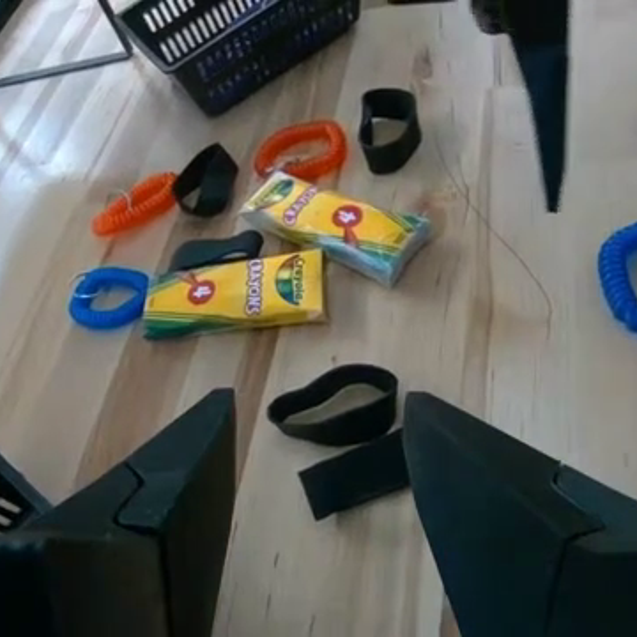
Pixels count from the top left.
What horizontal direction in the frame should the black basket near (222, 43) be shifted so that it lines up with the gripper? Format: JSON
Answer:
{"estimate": "right"}
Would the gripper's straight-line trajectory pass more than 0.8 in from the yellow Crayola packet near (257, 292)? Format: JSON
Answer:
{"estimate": true}
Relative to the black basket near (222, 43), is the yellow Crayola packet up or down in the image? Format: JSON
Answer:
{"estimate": "down"}
